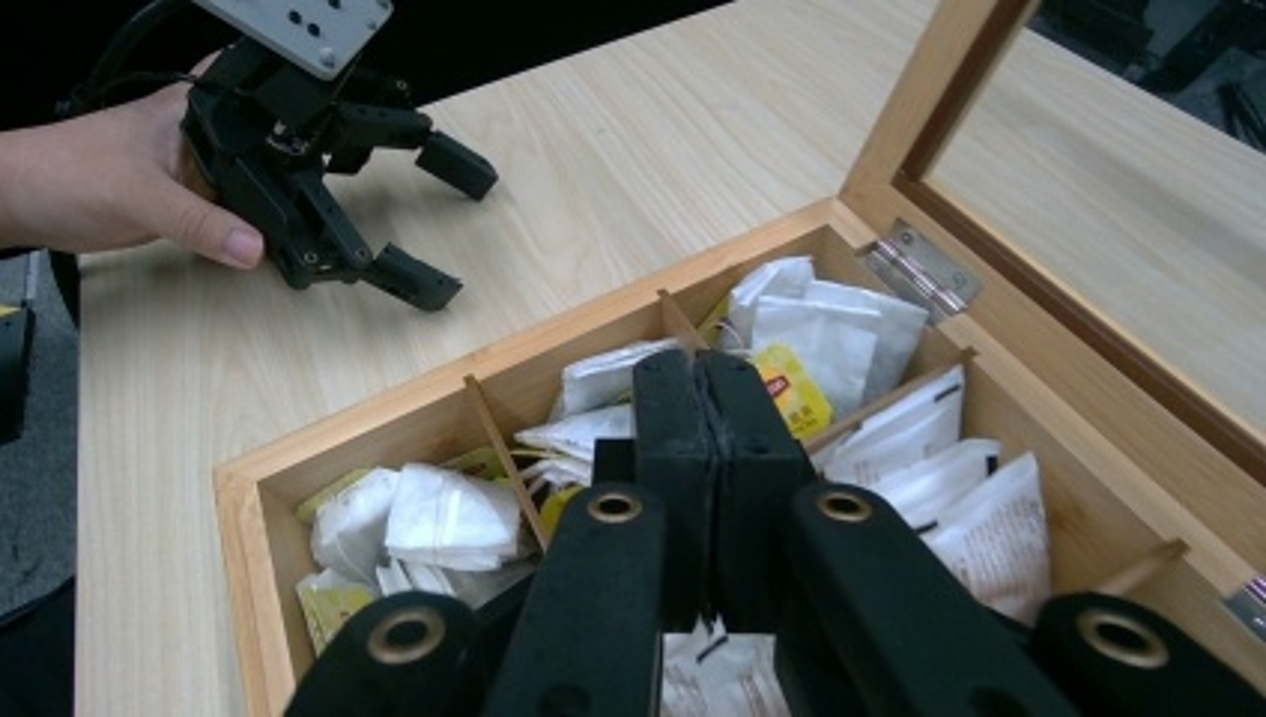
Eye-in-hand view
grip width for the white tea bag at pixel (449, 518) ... 2.7 cm
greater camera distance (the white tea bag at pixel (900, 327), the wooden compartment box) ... The white tea bag
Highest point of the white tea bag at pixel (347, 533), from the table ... 5.5 cm
